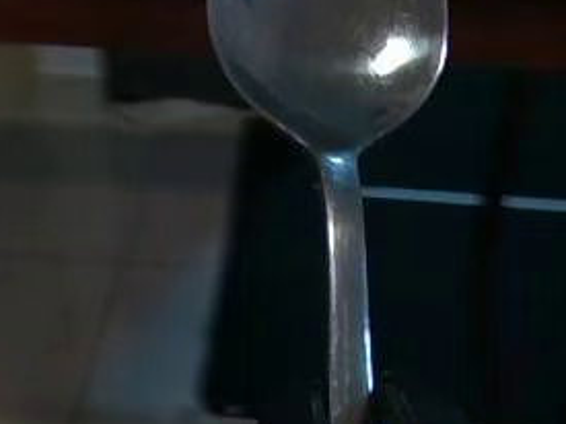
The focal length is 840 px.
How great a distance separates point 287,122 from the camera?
0.413 feet

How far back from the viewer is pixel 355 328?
10.7 centimetres

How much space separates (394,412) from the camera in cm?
8.8

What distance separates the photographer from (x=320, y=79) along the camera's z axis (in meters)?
0.122

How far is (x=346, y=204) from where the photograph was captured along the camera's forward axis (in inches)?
4.83

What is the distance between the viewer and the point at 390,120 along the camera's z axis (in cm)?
12.5
